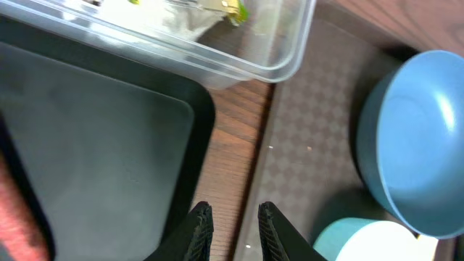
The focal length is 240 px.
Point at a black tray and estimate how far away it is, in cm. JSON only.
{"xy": [109, 119], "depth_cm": 19.0}
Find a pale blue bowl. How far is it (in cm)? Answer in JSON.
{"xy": [409, 138], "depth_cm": 30.1}
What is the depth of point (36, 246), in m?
0.163
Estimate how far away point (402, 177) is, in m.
0.296
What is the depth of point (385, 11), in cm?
29.8
